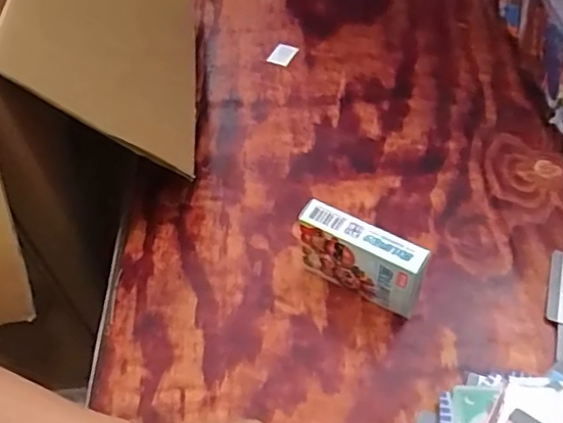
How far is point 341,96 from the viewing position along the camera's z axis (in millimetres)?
599

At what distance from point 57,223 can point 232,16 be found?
33.2cm

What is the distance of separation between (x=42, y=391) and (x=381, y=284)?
0.23 m

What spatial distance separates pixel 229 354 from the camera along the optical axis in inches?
16.98

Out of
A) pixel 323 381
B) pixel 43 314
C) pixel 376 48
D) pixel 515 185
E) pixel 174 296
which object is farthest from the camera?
pixel 376 48

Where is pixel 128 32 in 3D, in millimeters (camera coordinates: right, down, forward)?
(-139, -163, 544)

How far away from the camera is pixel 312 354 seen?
0.43 meters

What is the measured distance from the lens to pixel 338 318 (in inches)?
17.45

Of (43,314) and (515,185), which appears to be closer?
(515,185)

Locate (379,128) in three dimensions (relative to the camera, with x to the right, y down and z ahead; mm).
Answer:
(93, -79, 566)

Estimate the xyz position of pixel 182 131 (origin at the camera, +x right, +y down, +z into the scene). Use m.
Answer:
(-0.084, -0.068, 0.505)

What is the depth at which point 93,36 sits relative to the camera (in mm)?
508

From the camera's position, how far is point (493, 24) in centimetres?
64.8

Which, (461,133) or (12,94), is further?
(461,133)

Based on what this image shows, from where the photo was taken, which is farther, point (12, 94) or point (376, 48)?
point (376, 48)

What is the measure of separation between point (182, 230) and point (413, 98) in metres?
0.26

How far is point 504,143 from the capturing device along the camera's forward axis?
548mm

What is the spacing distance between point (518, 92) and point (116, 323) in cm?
42.7

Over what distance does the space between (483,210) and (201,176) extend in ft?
0.81

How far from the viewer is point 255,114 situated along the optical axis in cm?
59.4

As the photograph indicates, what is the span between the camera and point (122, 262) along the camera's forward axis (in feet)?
1.59

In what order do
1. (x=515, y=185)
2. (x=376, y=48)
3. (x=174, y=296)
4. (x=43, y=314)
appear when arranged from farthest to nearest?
1. (x=376, y=48)
2. (x=43, y=314)
3. (x=515, y=185)
4. (x=174, y=296)

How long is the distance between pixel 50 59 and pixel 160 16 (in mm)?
172
